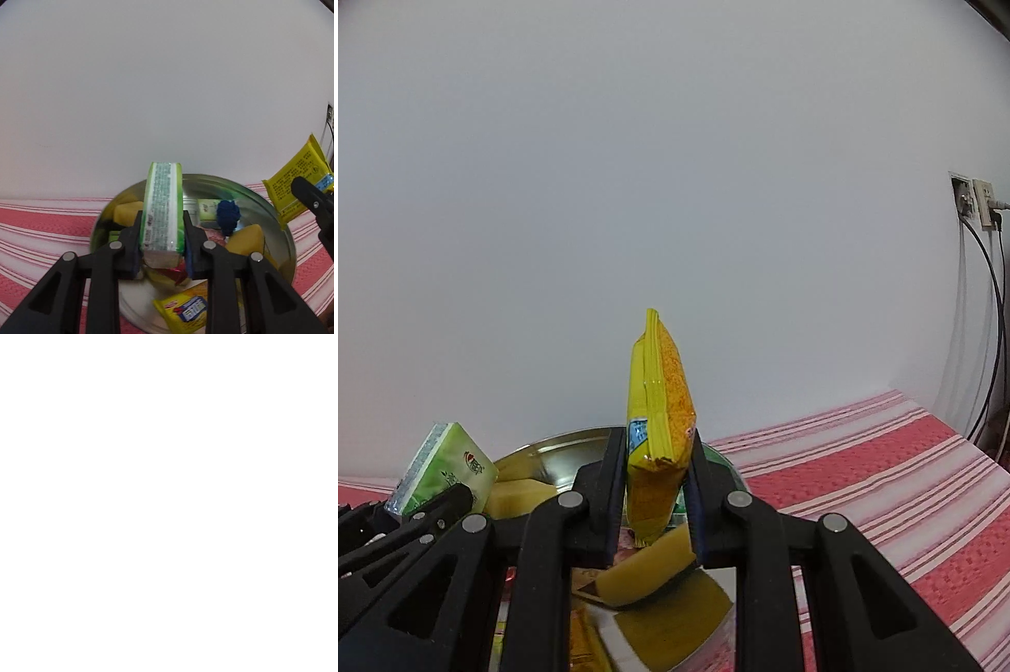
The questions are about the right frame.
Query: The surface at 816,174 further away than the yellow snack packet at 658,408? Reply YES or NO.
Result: YES
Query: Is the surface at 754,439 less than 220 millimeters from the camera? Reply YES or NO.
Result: NO
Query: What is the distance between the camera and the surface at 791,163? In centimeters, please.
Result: 31.7
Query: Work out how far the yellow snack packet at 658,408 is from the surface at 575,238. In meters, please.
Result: 0.297
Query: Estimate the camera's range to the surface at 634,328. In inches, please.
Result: 14.7
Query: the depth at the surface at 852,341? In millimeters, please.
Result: 388
